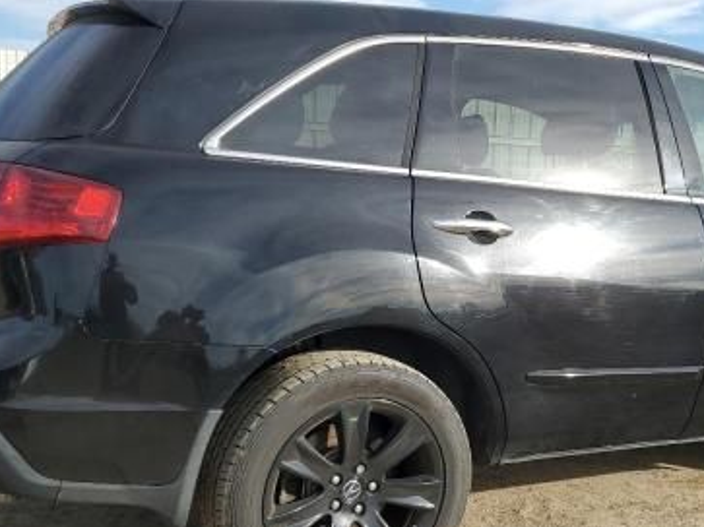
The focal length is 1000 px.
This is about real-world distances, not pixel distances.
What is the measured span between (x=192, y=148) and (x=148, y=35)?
39cm

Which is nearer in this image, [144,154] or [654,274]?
[144,154]

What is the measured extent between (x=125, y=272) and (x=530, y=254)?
1261 mm

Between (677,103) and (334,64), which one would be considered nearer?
(334,64)

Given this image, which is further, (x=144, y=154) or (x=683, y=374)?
(x=683, y=374)

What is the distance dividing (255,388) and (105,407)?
0.41 m

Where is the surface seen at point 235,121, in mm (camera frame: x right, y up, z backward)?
(-329, 405, -2958)

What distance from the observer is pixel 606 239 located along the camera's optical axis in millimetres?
3343

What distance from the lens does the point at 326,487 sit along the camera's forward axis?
2.95 m

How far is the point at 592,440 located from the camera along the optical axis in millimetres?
3440

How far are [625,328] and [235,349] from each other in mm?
1374

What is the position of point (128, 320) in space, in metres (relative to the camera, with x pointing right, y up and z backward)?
(-0.59, -0.15, -2.72)

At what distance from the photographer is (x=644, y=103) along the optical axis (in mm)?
3637

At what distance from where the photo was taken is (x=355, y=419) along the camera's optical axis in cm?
295

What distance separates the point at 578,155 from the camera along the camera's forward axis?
3.45 m

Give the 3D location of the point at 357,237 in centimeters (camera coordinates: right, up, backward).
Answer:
(2, 8, -295)

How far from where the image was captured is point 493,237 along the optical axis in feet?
10.3

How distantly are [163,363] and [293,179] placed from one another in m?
0.64

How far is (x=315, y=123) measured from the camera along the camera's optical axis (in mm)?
3063

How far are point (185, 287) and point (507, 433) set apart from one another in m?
1.19

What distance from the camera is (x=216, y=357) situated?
2.79 m
